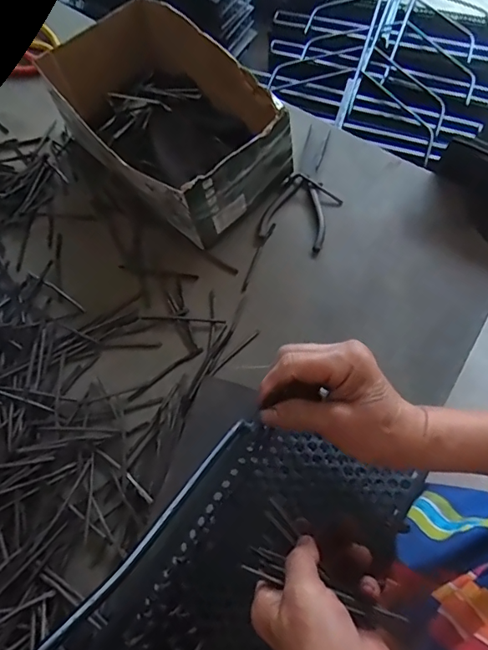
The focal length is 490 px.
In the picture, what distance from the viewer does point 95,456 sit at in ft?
1.66

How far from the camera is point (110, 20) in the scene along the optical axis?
62.2 cm

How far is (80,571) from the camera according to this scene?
462 millimetres

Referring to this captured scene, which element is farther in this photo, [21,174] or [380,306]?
[21,174]

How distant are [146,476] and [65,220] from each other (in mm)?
350

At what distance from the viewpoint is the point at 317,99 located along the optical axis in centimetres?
126.1

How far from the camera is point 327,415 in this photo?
1.079 ft

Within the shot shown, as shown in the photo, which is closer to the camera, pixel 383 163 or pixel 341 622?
pixel 341 622

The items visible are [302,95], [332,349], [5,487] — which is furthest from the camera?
[302,95]

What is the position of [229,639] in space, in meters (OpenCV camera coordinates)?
(-0.011, 0.236, 0.366)

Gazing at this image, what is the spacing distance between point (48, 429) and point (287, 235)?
351mm

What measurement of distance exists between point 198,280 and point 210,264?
0.085 feet

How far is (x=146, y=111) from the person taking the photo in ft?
2.18

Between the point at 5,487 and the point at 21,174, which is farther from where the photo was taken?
the point at 21,174

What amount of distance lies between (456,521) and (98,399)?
38.8 cm

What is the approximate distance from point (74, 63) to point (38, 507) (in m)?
0.55

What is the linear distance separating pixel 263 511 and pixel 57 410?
0.26 m

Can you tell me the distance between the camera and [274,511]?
15.02 inches

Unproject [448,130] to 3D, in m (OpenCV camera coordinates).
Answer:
(0.500, -0.476, 1.200)

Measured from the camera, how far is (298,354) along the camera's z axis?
34.3 cm

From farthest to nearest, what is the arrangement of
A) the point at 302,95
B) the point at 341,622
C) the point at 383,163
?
1. the point at 302,95
2. the point at 383,163
3. the point at 341,622

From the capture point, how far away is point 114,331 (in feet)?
1.85

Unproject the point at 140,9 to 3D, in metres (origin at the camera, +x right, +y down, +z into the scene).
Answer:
(-0.132, -0.403, 0.623)
